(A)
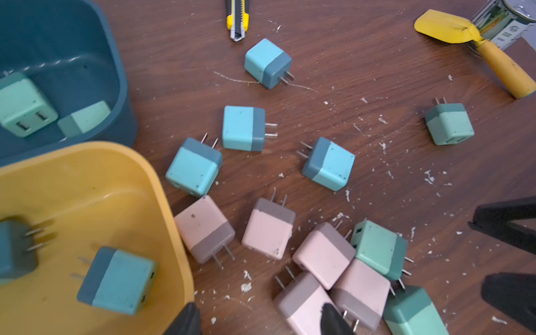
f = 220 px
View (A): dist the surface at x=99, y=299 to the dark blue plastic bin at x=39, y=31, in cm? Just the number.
26.0

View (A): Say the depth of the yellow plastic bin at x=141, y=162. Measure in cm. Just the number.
16.7

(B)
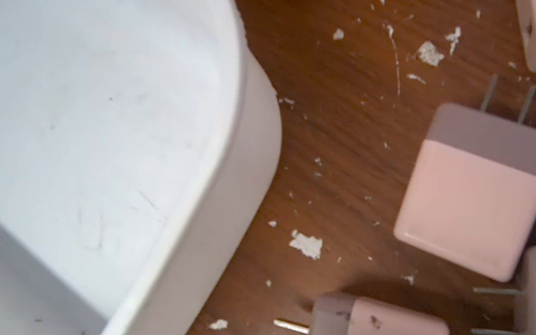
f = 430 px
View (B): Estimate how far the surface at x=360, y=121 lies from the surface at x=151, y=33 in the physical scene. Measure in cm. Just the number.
10.8

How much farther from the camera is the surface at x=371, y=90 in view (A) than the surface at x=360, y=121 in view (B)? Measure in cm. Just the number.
14.8

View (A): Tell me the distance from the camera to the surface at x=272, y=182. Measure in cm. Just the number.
25.1

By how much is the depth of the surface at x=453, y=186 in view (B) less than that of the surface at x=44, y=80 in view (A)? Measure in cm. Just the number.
10.5

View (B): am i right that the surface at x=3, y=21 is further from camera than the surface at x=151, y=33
yes

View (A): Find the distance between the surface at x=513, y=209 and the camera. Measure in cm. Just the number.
14.5

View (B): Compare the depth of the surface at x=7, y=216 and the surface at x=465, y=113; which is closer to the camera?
surface at x=465, y=113

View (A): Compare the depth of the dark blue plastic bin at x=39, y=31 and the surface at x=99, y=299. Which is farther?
dark blue plastic bin at x=39, y=31

